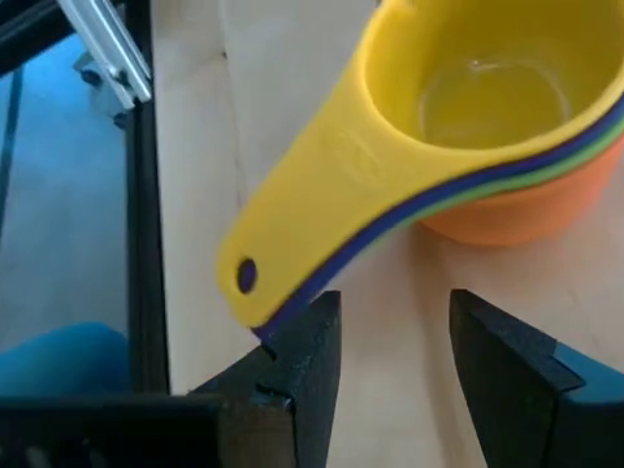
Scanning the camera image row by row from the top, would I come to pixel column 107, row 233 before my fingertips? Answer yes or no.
Yes
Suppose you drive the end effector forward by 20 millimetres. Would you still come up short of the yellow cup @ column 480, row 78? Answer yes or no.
Yes
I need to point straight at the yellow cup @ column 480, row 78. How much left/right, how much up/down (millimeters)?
27 millimetres right / 55 millimetres up
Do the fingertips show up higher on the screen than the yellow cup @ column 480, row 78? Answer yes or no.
No
